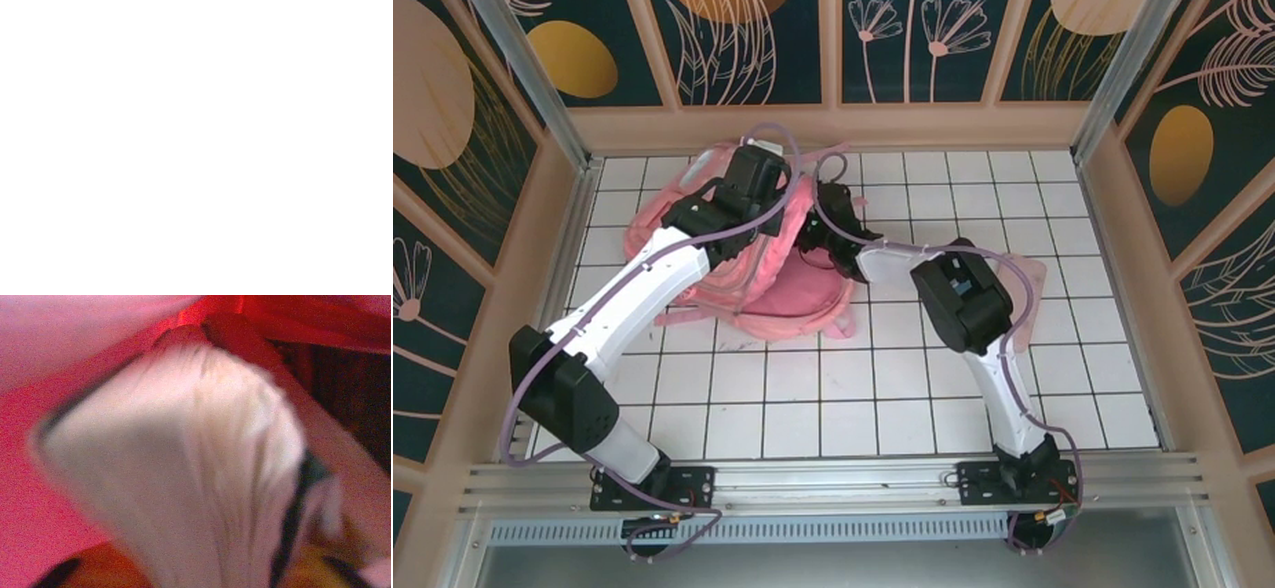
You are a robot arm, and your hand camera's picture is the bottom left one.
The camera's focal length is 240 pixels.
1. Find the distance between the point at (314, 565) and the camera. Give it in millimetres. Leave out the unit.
60
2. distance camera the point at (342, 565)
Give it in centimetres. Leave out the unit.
5.9
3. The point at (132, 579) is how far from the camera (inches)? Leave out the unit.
2.3
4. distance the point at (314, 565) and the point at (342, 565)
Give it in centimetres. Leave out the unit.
0.7
